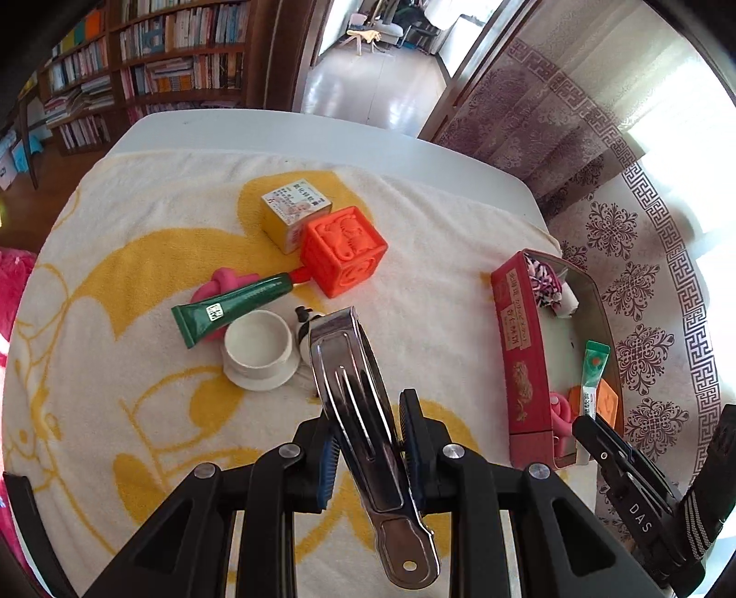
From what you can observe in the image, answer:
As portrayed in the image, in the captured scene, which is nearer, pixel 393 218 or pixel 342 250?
pixel 342 250

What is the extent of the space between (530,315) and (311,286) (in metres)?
0.218

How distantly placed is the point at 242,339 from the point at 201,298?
2.08 inches

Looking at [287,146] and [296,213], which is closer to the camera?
[296,213]

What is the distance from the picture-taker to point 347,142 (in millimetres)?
357

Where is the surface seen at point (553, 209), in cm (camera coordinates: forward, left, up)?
(52.7, -42.3, 26.9)

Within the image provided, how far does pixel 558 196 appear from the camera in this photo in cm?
51.0

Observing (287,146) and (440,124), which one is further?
(440,124)

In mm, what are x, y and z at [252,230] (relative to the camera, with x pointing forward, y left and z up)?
(256, 121, 94)

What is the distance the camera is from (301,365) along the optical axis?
0.218 m

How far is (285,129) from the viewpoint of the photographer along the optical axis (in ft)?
1.103

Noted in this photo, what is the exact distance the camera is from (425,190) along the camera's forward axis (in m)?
0.354

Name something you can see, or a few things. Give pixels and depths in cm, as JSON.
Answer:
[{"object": "dark green tube", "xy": [230, 312], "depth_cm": 18.0}, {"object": "yellow box", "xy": [295, 211], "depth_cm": 22.6}, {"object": "orange embossed block", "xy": [342, 251], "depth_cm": 22.1}, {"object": "white cup", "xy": [256, 350], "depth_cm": 19.5}]

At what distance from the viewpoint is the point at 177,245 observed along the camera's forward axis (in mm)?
225

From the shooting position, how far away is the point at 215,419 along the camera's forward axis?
0.615 feet

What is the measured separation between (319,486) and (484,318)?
0.277 meters

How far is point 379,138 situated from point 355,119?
1530 millimetres

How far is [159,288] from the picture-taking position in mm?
206
